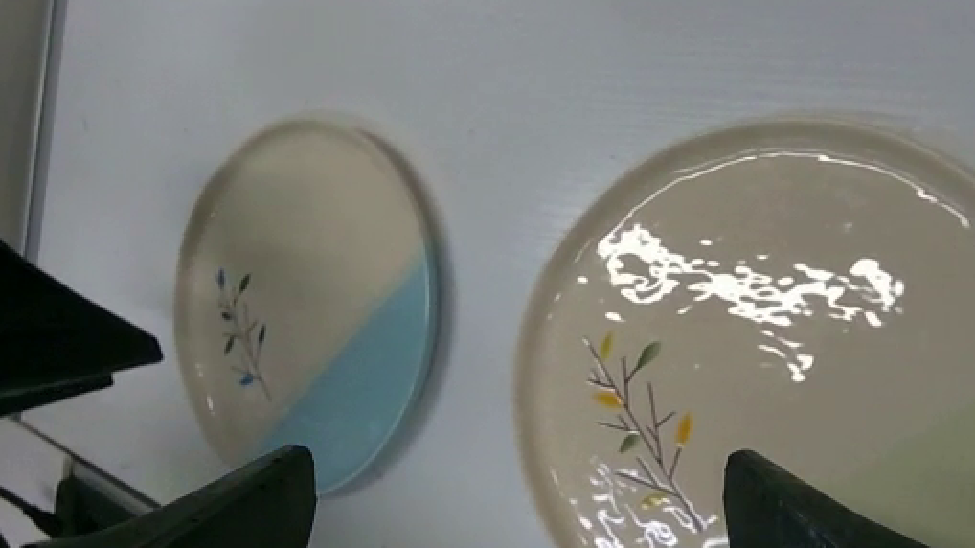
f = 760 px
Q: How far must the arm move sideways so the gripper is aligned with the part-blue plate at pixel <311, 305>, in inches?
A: left: 4.9 in
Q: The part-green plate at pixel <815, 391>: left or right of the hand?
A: right
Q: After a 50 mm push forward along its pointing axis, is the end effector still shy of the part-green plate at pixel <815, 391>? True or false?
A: true
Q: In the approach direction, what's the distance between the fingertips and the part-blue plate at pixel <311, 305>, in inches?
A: 8.3 in
